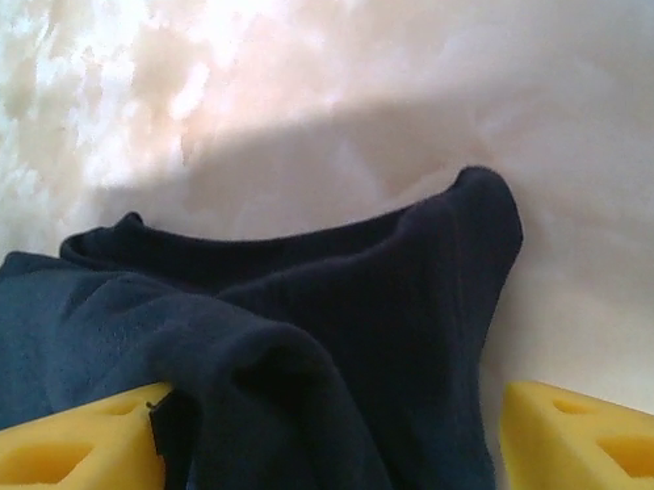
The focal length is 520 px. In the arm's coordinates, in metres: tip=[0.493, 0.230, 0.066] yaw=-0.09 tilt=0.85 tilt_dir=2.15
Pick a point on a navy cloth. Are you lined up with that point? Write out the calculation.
Navy cloth: pixel (361, 344)
Going straight down, the gripper lands at: (431, 383)
Gap right in the picture ≈ -0.017 m
Gap up in the picture ≈ 0.009 m
Picture right, in the arm's axes = (cos(yaw), sin(yaw)) = (cos(-0.09), sin(-0.09)) = (0.996, -0.090)
Picture up, in the arm's axes = (-sin(yaw), cos(yaw)) = (0.090, 0.996)
Move = gap right · picture right + gap up · picture up = -0.017 · (0.996, -0.090) + 0.009 · (0.090, 0.996) = (-0.016, 0.010) m
New position = tip + move = (0.493, 0.230) + (-0.016, 0.010) = (0.477, 0.240) m
Distance to move = √((-0.016)² + 0.010²) = 0.019 m
Lined up (within 0.02 m)? 0.019 < 0.02, so yes
